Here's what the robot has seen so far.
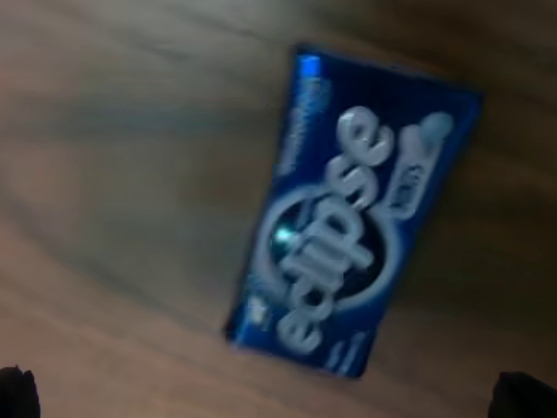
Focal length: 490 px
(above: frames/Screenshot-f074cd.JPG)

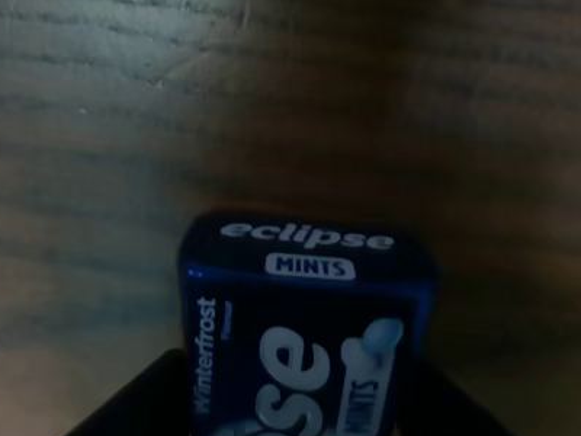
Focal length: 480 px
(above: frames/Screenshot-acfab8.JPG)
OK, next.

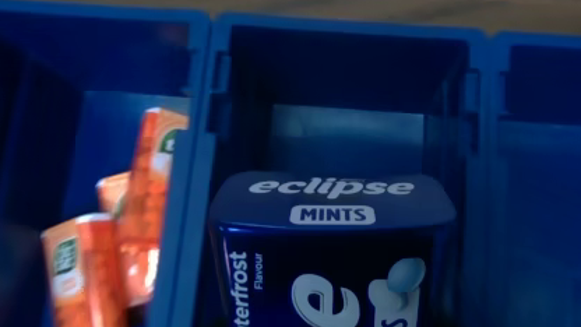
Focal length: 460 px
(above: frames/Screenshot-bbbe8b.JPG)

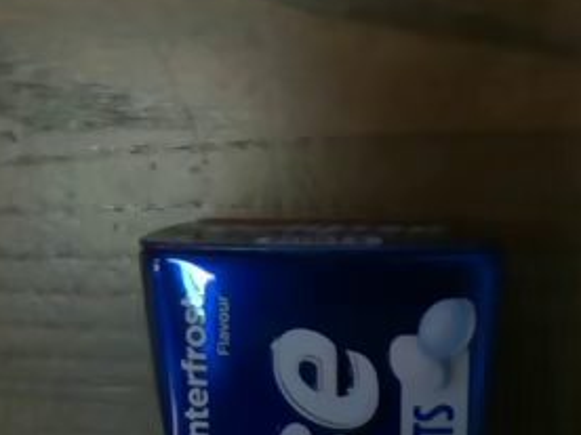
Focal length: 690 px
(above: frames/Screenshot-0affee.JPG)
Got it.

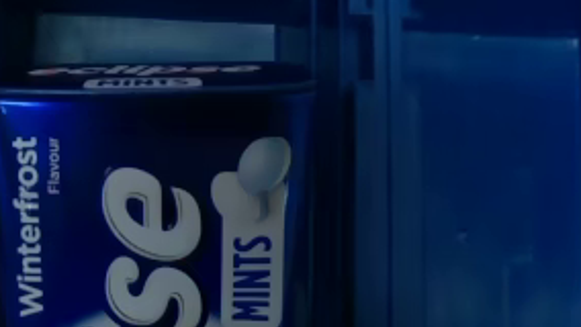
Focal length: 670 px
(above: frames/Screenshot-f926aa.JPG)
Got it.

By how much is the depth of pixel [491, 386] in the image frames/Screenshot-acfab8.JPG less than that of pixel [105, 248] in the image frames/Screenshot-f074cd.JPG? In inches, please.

1.8 inches

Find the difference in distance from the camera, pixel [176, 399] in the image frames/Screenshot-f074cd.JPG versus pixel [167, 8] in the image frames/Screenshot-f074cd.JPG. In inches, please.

around 1.7 inches

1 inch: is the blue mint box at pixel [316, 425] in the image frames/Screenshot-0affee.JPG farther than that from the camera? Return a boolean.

true

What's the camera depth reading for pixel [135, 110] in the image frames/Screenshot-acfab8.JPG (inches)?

around 3.3 inches

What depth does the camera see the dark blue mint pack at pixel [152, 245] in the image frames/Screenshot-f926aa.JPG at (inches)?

around 2.7 inches

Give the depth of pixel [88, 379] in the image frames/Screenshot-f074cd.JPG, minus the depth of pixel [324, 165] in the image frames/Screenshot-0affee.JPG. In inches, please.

2.9 inches

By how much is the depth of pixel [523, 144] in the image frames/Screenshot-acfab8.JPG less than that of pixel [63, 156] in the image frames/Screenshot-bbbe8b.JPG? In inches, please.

6.0 inches

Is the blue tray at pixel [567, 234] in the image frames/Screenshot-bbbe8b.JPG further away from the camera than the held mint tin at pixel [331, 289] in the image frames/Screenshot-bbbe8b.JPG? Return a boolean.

true

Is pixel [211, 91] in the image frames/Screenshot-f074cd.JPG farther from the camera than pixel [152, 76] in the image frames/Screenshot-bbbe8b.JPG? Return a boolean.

false

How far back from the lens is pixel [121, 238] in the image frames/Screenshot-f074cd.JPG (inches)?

around 5.7 inches

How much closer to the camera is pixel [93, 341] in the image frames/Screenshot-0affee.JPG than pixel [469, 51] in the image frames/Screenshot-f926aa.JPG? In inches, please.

5.6 inches

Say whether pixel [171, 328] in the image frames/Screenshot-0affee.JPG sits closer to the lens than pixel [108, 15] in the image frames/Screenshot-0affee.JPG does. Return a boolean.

true

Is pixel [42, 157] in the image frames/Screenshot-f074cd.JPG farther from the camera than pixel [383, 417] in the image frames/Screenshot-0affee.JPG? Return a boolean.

true

